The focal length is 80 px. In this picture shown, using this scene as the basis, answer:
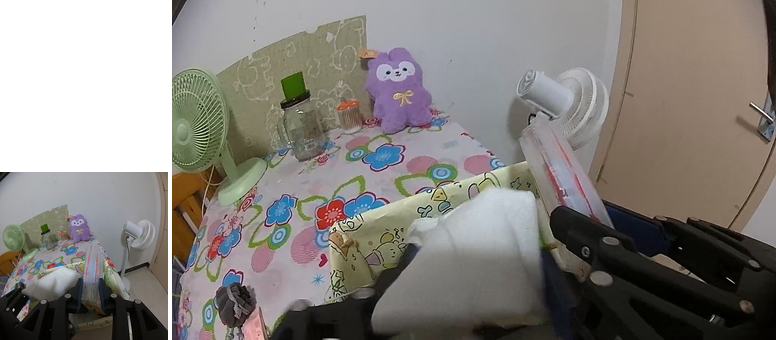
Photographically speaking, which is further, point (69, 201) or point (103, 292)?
point (69, 201)

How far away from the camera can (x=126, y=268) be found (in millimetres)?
1007

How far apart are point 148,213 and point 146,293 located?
979 millimetres

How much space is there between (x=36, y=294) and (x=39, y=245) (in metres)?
0.694

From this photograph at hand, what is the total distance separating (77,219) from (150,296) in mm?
1190

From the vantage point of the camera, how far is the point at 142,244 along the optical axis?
17.80 inches

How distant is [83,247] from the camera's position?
472 millimetres

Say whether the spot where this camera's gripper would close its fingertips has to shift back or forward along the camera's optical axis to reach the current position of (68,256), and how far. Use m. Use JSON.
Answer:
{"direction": "forward", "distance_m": 0.292}

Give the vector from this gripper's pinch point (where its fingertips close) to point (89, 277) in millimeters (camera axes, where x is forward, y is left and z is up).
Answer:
(-12, 3, 11)

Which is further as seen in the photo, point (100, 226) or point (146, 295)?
point (146, 295)

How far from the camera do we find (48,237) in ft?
1.657

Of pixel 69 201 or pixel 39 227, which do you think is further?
pixel 39 227

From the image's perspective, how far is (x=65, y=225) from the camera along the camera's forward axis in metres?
0.608

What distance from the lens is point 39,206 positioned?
47.5cm

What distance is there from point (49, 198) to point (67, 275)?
0.640 meters

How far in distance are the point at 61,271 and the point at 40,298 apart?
5.3cm

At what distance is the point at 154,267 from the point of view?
84.5cm

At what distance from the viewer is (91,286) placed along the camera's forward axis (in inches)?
4.22

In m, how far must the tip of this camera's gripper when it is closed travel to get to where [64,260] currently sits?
0.297

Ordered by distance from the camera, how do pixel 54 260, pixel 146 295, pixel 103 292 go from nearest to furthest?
pixel 103 292 → pixel 54 260 → pixel 146 295

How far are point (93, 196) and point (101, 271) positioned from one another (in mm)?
615

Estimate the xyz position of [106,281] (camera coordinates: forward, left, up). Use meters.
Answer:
(0.172, -0.052, -0.060)

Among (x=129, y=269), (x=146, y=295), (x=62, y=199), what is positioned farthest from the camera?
(x=129, y=269)

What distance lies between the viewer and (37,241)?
2.099ft

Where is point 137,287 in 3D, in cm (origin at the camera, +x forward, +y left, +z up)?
(83.2, -72.1, -41.7)

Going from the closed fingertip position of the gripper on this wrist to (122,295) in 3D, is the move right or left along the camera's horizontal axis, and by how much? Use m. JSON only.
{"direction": "right", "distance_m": 0.053}

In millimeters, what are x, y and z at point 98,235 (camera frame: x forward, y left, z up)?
(685, -125, 184)
